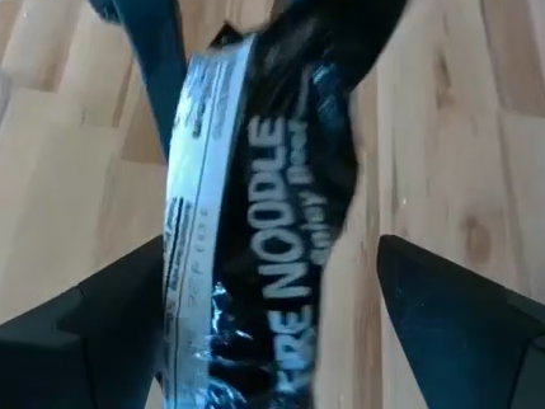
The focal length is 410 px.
Prompt: For the TCP to reach the packet at 268,181, what translation is needed in the TCP frame, in cm? Use signs: + is right and up and forward.
Response: (-0.6, 3.0, -2.4)

